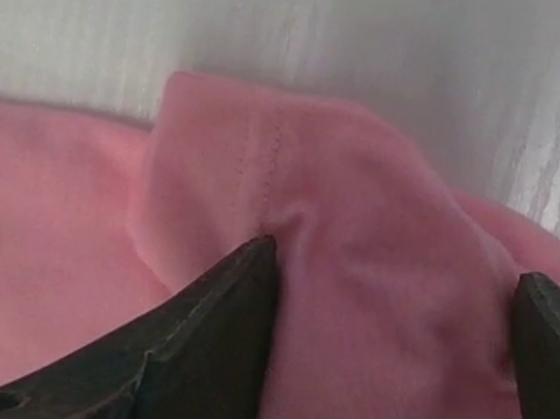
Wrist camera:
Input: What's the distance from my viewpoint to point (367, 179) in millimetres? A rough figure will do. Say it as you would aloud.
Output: One hundred forty-five millimetres.
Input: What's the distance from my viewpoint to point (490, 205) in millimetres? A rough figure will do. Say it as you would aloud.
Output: One hundred fifty-seven millimetres.
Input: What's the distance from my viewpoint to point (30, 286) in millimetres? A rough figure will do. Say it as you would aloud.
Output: One hundred sixty millimetres.
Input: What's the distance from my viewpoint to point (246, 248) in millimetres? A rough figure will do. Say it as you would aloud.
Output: One hundred forty-four millimetres.
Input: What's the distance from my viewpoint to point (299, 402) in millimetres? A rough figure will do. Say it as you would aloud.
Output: One hundred thirty-seven millimetres.
